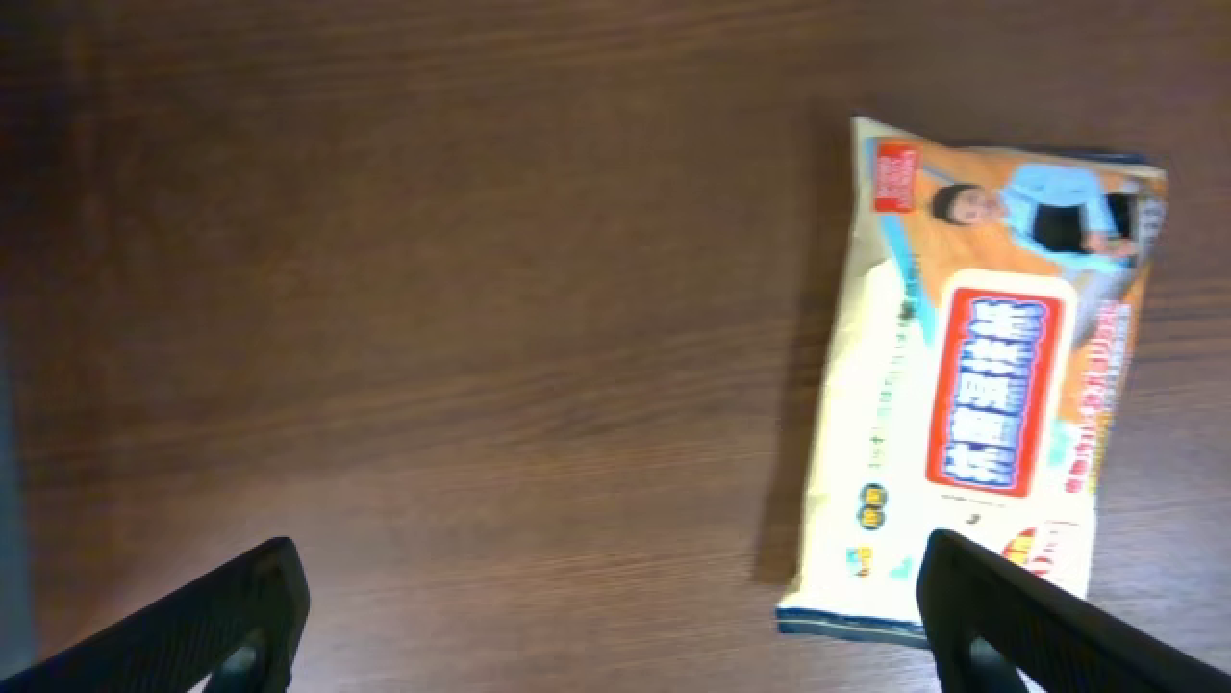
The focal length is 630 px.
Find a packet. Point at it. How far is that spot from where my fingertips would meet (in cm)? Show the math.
Where the fingertips would meet: pixel (611, 568), depth ≈ 9.5 cm
Packet: pixel (1003, 233), depth ≈ 25.4 cm
Ahead = object depth − fingertip depth = 25.4 − 9.5 = 15.9 cm
Right of the fingertips ≈ 15.9 cm
Down from the fingertips ≈ -8.0 cm
Straight-line distance = √(ahead² + right² + down²) = √(15.9² + 15.9² + (-8.0)²) = 23.9 cm
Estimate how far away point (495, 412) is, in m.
0.29
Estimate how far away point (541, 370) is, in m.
0.29
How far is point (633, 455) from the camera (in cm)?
29.0
